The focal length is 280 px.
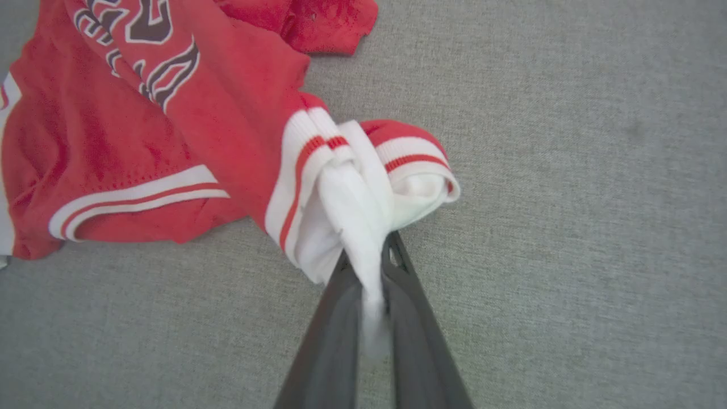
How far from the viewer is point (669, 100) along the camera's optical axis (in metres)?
0.139

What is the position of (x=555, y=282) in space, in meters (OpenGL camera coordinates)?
(0.086, -0.036, -0.126)

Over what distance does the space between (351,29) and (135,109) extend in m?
0.137

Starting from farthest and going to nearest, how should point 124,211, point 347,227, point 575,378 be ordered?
1. point 124,211
2. point 575,378
3. point 347,227

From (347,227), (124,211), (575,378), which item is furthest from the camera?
(124,211)

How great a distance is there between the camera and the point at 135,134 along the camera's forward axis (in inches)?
6.22

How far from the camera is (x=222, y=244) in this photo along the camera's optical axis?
147mm

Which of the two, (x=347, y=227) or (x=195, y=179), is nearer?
(x=347, y=227)

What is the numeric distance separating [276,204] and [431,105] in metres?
0.100

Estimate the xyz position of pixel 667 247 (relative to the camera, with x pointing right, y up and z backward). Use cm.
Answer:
(14.0, -2.0, -12.4)

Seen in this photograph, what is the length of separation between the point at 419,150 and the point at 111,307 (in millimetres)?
184

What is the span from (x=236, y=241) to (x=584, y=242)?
0.170 meters

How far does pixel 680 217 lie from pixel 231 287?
0.725ft

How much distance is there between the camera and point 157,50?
140 millimetres

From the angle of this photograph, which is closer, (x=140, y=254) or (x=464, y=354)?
(x=464, y=354)

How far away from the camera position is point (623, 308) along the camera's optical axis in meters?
0.121

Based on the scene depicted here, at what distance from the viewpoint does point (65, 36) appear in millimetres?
177

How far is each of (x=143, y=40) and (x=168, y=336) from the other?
15.8 cm

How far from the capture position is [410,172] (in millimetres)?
96

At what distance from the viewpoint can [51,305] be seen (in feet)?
0.513

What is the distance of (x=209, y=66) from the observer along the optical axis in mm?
122

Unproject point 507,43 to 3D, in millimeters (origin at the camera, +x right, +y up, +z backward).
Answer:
(81, 90, -156)
